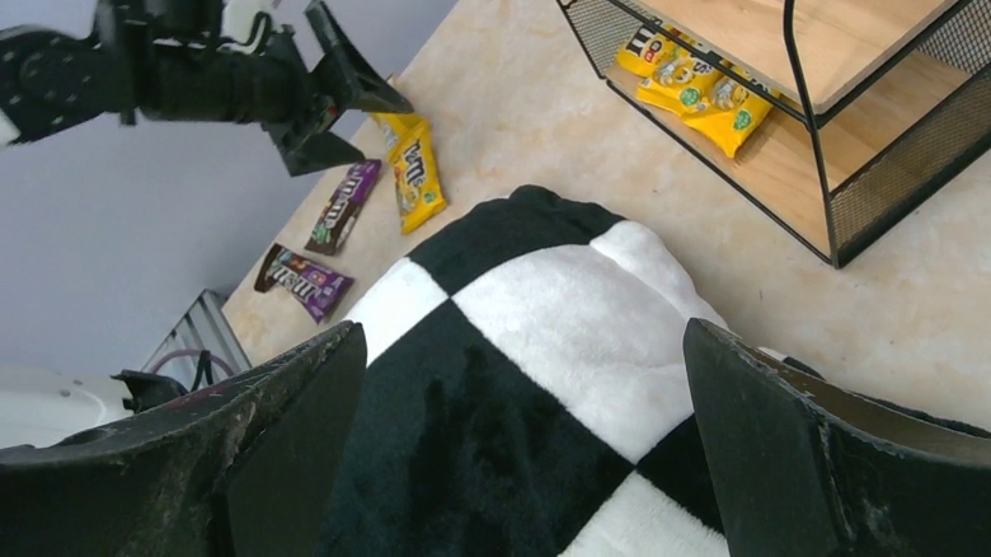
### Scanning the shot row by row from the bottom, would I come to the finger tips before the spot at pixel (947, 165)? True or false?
true

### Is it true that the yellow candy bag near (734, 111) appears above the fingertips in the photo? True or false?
true

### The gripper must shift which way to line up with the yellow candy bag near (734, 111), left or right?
right

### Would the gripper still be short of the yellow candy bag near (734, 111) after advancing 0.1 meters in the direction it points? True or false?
true

